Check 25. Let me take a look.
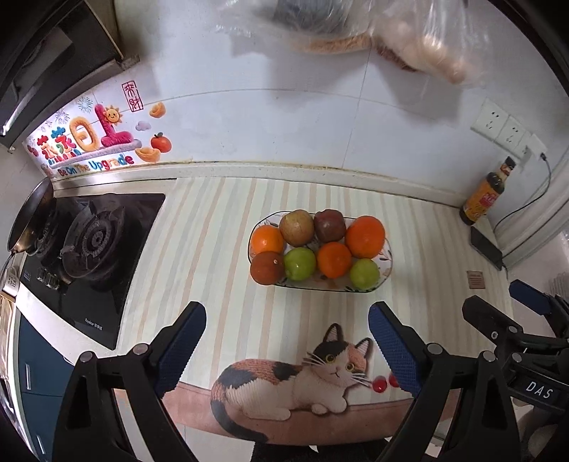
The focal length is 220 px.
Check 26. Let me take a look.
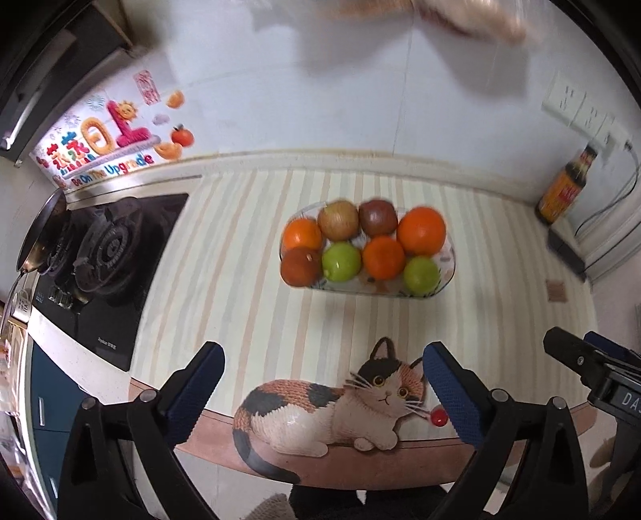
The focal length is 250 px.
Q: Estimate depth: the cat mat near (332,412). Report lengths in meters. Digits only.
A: 0.297
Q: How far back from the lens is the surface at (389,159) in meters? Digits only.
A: 0.439
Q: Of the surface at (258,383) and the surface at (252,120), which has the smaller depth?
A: surface at (258,383)
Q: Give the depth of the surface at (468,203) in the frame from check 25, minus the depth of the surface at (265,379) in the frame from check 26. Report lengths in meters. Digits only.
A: 0.132
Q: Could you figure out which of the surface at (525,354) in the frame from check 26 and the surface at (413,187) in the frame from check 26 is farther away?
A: surface at (413,187) in the frame from check 26
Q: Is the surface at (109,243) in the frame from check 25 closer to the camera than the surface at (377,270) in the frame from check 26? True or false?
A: False.
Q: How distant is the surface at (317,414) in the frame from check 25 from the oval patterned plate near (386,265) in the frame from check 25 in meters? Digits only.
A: 0.306
